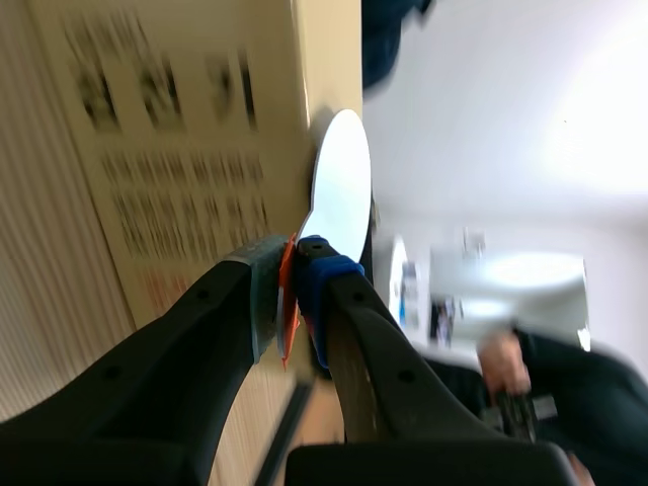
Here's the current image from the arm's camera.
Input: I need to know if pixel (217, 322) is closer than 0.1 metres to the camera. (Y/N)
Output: Y
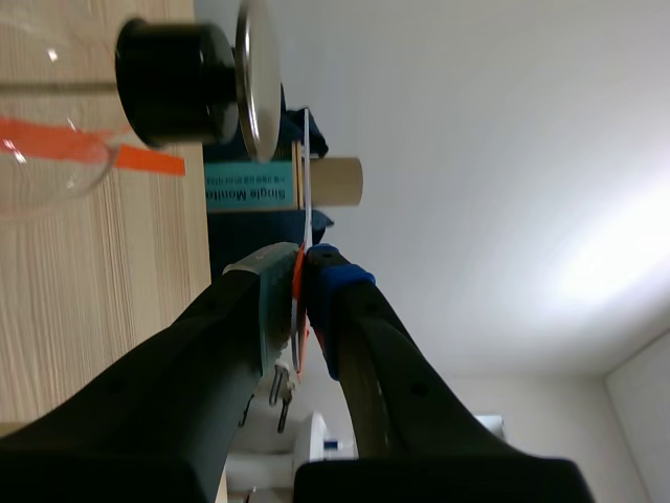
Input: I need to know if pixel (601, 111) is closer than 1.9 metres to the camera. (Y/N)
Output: Y
